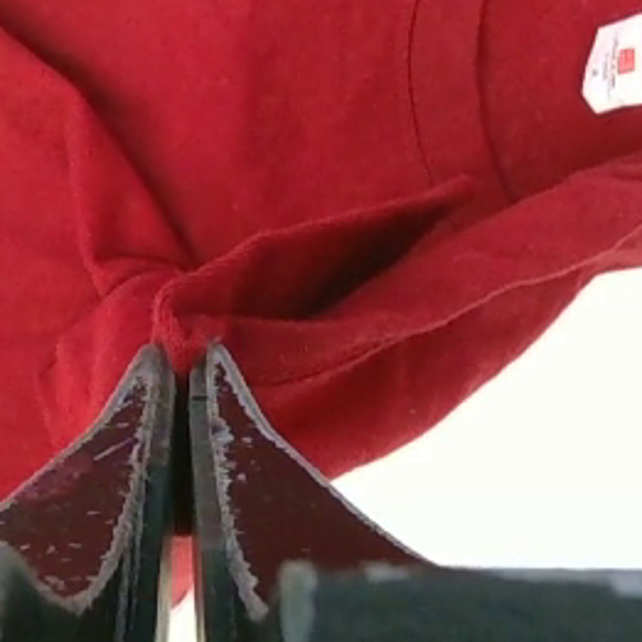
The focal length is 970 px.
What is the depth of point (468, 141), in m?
0.282
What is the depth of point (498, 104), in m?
0.282
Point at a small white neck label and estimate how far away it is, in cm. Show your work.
Location: (618, 62)
Opposite edges: (614, 23), (614, 109)
Size in pixels = 109 − 23 = 86 px
Actual size ≈ 2.5 cm
Depth = focal length × actual size ÷ size in pixels = 970 × 2.5 ÷ 86 = 28.2 cm
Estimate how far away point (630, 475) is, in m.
0.273
